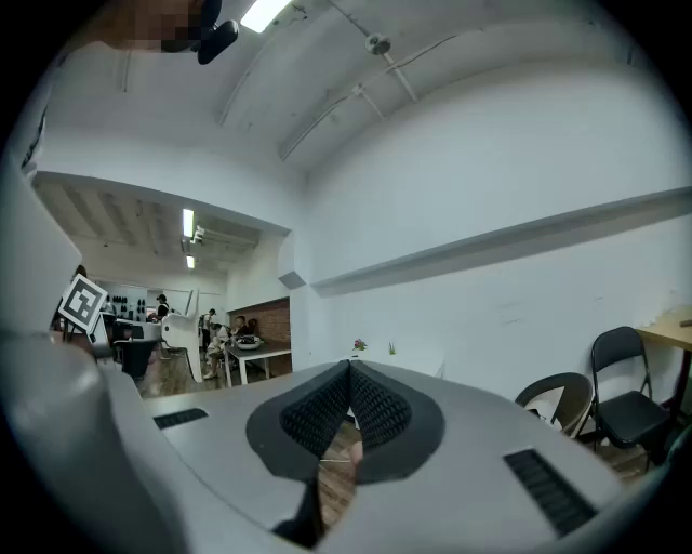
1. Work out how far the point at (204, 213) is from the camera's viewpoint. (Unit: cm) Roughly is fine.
That's 133 centimeters.
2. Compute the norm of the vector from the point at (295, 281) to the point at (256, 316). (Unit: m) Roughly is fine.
About 2.27 meters.
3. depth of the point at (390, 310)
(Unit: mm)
Estimated at 1307 millimeters.
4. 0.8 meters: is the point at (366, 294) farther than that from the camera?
Yes.
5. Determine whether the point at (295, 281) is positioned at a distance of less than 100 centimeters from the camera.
No.
